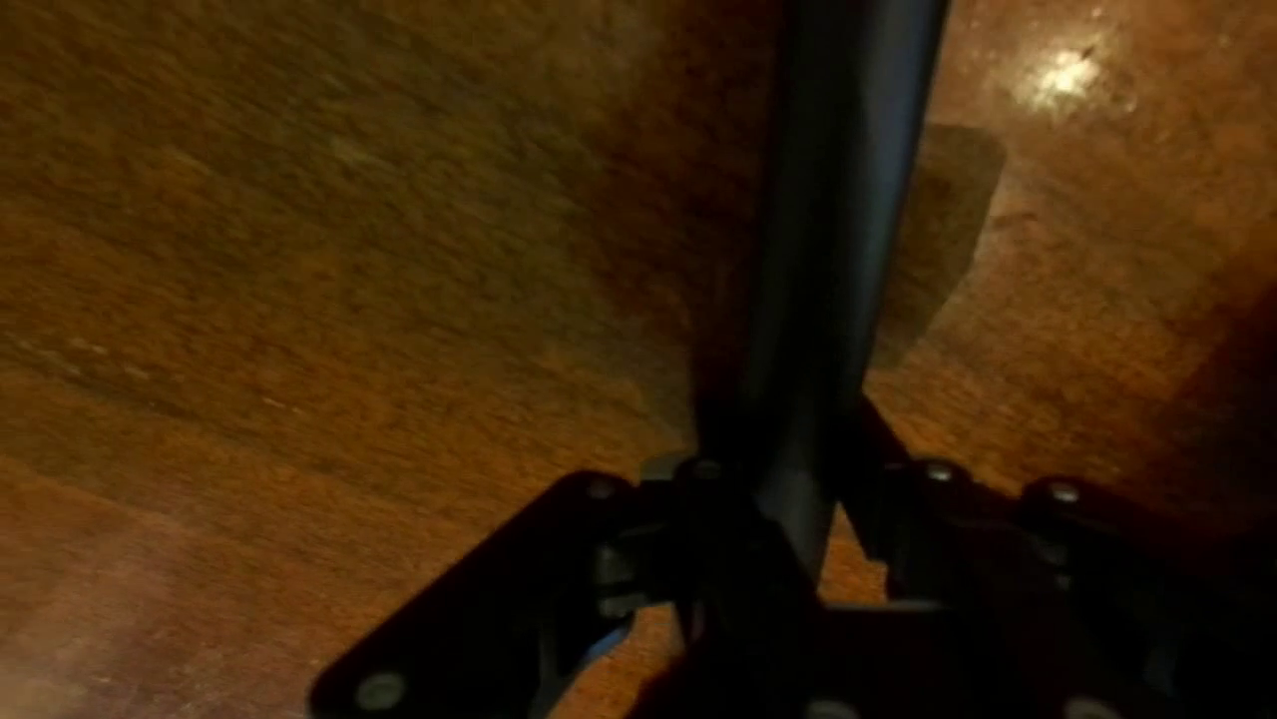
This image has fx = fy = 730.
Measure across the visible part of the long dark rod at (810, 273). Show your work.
Real size ≈ 2.3 cm
Edge pixels: (759, 263), (882, 289)
Apparent size = √((882 − 759)² + (289 − 263)²) = 126 px
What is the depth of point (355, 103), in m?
0.144
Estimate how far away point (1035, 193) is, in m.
0.149
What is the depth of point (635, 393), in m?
0.178
